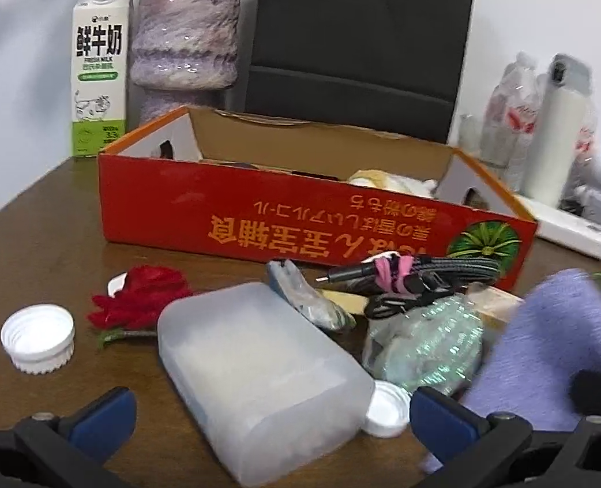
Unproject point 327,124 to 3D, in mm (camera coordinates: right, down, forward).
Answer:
(32, -139, 488)

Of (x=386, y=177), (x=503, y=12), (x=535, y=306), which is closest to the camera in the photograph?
(x=535, y=306)

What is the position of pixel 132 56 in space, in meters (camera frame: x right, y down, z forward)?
(-0.204, -0.240, 0.474)

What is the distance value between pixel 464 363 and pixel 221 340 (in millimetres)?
122

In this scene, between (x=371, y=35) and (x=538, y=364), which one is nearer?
(x=538, y=364)

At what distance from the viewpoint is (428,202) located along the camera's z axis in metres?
0.283

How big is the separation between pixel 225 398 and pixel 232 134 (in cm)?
40.0

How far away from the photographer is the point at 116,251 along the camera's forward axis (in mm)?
303

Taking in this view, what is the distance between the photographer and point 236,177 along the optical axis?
281 mm

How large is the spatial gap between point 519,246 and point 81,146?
1.679ft

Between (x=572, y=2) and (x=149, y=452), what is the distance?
0.812 metres

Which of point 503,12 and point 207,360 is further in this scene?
point 503,12

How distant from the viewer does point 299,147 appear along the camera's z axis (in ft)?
1.642

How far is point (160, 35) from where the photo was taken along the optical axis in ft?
1.420

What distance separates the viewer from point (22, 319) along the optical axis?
0.635ft

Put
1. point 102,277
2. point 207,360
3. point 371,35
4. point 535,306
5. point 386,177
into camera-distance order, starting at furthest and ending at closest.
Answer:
1. point 371,35
2. point 386,177
3. point 102,277
4. point 535,306
5. point 207,360

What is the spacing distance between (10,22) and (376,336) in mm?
699

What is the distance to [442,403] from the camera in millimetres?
116

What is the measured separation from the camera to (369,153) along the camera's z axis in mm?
499

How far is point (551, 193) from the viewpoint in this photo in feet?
1.696

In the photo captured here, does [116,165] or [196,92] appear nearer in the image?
[116,165]

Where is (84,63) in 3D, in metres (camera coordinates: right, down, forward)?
(-0.263, -0.232, 0.456)

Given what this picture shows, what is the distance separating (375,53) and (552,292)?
385mm
